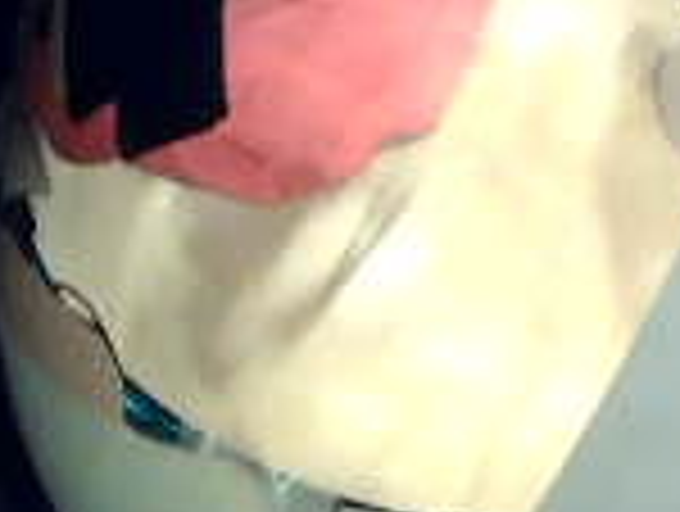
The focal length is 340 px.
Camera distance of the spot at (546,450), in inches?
13.1 in
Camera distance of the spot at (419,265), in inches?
11.9 in
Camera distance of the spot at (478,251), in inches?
11.7 in
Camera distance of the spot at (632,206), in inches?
10.7 in
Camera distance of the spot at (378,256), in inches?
12.0 in
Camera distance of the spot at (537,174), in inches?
11.0 in
